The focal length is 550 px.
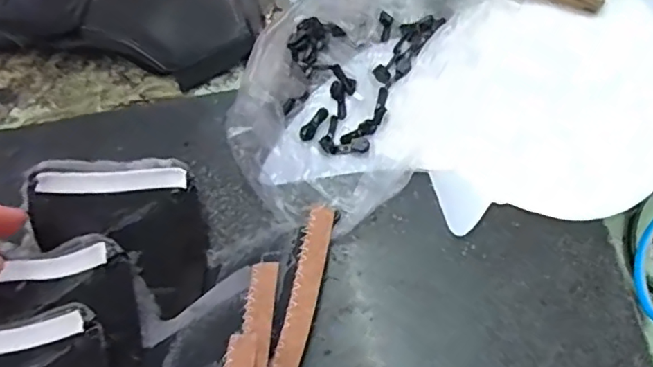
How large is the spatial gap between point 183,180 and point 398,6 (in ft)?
0.576

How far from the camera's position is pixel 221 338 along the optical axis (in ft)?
1.064

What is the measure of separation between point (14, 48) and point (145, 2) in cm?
11.7

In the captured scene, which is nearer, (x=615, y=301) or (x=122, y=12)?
(x=615, y=301)

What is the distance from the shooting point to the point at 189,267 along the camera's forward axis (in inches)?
14.24

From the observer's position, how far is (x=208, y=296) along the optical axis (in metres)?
0.345

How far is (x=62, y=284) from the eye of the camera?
339 millimetres

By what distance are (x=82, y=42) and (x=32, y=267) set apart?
0.208 metres

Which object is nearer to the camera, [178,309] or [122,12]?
[178,309]

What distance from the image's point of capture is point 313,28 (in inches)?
16.50

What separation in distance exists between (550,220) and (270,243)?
0.191 metres

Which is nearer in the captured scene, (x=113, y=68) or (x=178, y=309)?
(x=178, y=309)

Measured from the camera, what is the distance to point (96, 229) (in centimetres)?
35.2

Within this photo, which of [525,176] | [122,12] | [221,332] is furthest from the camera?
[122,12]

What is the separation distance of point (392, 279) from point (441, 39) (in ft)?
0.522

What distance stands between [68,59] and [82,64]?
0.013 meters

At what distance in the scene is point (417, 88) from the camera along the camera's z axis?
358mm

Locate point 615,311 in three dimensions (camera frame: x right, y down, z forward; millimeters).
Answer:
(190, 84, 334)

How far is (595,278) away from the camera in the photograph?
0.344 m

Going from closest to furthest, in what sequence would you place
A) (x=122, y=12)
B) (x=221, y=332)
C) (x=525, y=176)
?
1. (x=221, y=332)
2. (x=525, y=176)
3. (x=122, y=12)

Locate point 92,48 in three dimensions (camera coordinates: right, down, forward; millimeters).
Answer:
(-185, -106, 472)

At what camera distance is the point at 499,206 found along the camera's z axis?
366mm

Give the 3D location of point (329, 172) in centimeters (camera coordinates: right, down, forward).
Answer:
(0.4, -0.7, 38.8)
